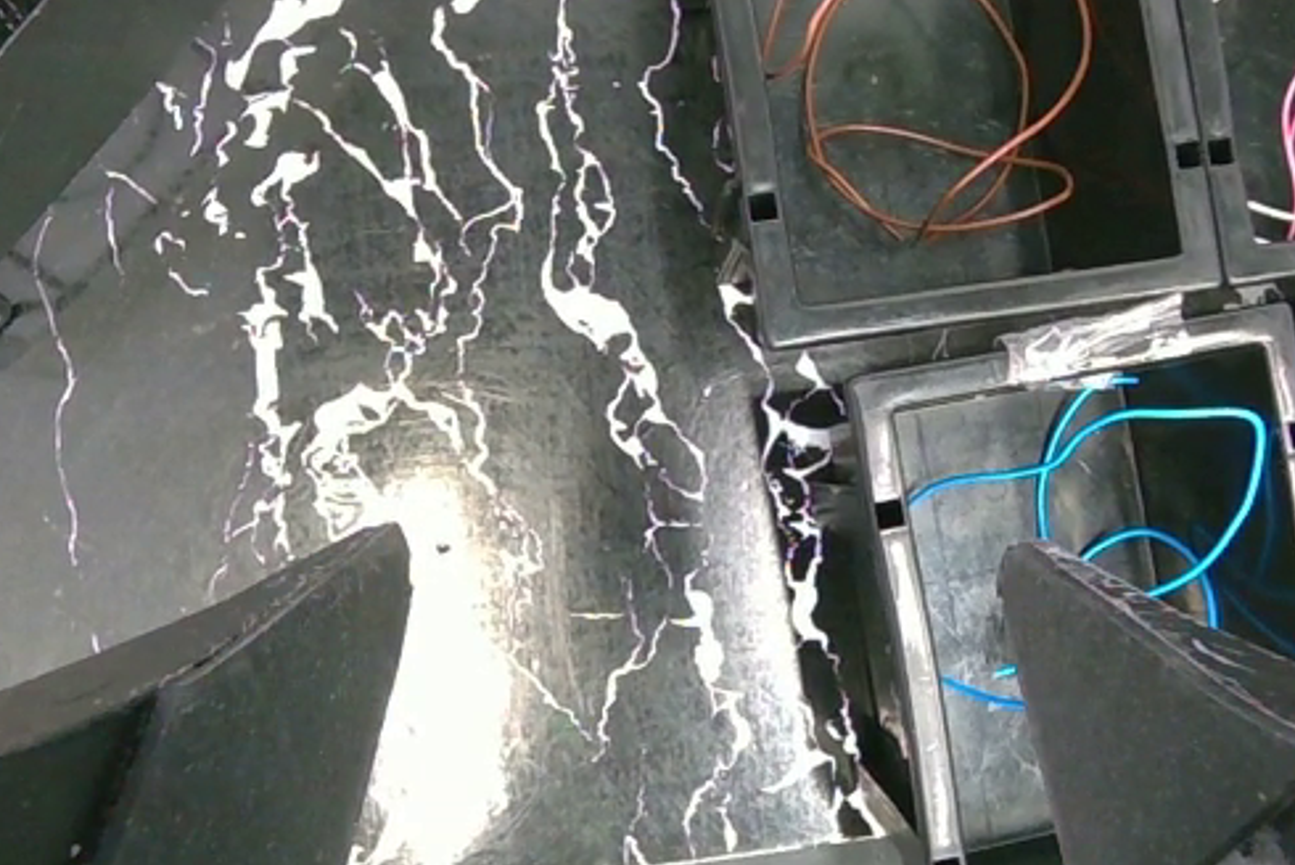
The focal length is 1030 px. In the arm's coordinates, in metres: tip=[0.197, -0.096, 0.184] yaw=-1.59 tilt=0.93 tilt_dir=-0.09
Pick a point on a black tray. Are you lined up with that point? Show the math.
Black tray: pixel (918, 56)
Spot straight below the gripper: (662, 522)
Gap right in the image: about 0.080 m
Gap up in the image: about 0.151 m
Image right, in the arm's axes = (cos(yaw), sin(yaw)) = (cos(-1.59), sin(-1.59)) = (-0.019, -1.000)
Image up, in the arm's axes = (-sin(yaw), cos(yaw)) = (1.000, -0.019)
Move = gap right * image right + gap up * image up = 0.080 * (-0.019, -1.000) + 0.151 * (1.000, -0.019) = (0.149, -0.083) m
Target = tip + move = (0.197, -0.096) + (0.149, -0.083) = (0.346, -0.179) m
Length of the move = sqrt(0.149^2 + (-0.083)^2) = 0.171 m
Lined up (within 0.02 m)? 0.171 >= 0.02, so no
